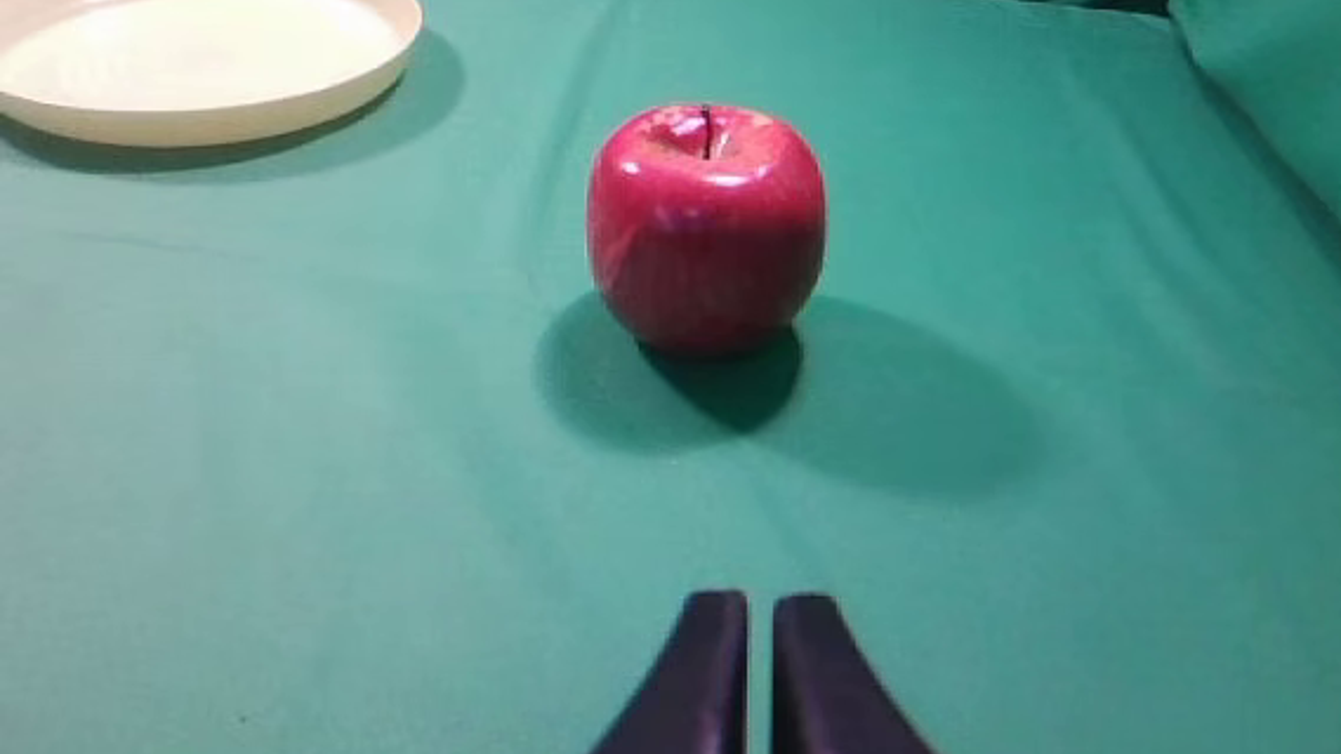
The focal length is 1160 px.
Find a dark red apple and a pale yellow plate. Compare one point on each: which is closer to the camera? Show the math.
Dark red apple: pixel (703, 227), depth ≈ 32.7 cm
Pale yellow plate: pixel (201, 41), depth ≈ 51.3 cm
Compare the depths: 32.7 < 51.3
Closer to the camera: dark red apple
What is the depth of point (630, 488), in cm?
32.5
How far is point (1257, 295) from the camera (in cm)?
45.1
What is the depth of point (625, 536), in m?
0.310
